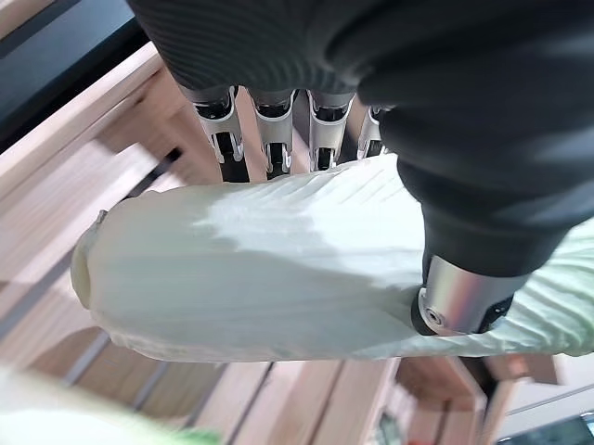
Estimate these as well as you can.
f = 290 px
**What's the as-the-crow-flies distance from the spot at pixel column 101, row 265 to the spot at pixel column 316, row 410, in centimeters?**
40.7 centimeters

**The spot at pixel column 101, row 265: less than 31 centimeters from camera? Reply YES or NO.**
YES

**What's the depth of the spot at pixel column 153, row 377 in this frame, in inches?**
13.5 inches

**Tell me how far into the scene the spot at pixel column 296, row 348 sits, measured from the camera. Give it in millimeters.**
116 millimeters

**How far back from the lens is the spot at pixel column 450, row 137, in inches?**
1.9 inches

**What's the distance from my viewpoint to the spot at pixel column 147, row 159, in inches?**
12.9 inches

